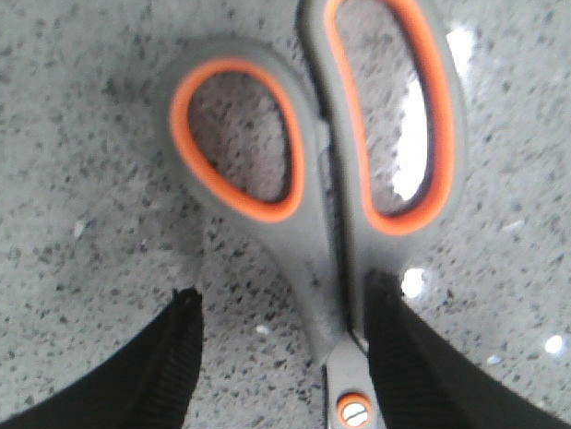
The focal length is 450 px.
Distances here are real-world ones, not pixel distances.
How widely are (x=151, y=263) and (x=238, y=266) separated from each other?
0.086 feet

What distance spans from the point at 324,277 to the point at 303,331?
19 mm

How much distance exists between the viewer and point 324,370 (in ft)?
0.473

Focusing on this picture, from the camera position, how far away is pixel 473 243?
0.131 m

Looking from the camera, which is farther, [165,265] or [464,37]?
[165,265]

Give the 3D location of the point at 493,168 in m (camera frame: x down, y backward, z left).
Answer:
(-0.013, -0.125, -0.058)

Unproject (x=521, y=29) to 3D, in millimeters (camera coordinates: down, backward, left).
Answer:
(-48, -116, -61)

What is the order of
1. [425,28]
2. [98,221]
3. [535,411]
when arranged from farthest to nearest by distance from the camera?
1. [98,221]
2. [425,28]
3. [535,411]

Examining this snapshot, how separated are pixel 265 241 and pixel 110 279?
49mm

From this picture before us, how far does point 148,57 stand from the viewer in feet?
0.404

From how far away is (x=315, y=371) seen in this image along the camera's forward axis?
14.5 cm

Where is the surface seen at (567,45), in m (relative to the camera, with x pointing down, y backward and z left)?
(-0.044, -0.116, -0.073)

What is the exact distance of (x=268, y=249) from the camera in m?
0.135

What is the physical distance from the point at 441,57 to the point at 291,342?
9.3 cm

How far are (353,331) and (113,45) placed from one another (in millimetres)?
107

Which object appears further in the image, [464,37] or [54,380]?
[54,380]

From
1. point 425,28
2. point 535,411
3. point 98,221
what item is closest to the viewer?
point 535,411

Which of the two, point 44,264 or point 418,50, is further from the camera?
point 44,264

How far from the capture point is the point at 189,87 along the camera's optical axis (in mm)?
124

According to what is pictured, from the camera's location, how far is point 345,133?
4.89 inches

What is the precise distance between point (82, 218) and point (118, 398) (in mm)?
80

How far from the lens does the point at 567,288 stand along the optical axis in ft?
0.436

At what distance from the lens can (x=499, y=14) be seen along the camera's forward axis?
11.5 cm
